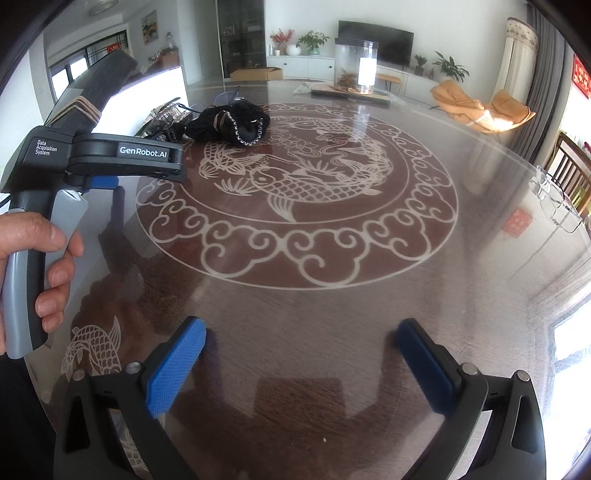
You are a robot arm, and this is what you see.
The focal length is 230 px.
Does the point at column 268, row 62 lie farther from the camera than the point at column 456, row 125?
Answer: Yes
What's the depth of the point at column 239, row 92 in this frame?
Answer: About 40.0 cm from the camera.
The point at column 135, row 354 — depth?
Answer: It's about 10.0 cm away.
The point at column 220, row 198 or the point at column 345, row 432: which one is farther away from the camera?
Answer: It would be the point at column 220, row 198.
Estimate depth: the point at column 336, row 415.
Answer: The point at column 336, row 415 sits about 8.8 cm away.
